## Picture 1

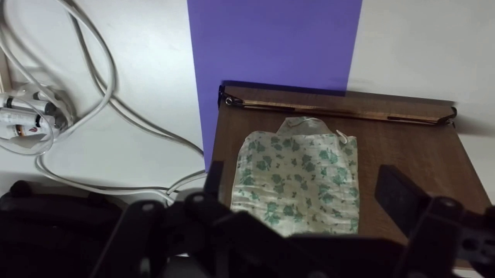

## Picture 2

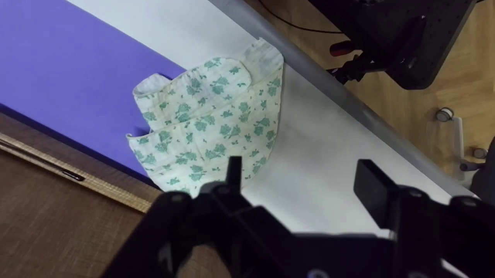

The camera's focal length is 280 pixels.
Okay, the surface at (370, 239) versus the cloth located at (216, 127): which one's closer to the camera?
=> the surface at (370, 239)
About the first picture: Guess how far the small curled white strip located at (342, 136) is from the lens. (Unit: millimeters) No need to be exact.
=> 393 millimetres
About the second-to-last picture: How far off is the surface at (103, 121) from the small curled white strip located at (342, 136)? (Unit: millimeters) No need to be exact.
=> 430 millimetres
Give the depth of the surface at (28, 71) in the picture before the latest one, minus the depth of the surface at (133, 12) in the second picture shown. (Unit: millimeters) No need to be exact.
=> 155 millimetres
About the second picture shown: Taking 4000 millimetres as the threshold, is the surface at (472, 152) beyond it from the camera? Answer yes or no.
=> no
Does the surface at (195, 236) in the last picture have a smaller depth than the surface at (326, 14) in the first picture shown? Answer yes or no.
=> yes
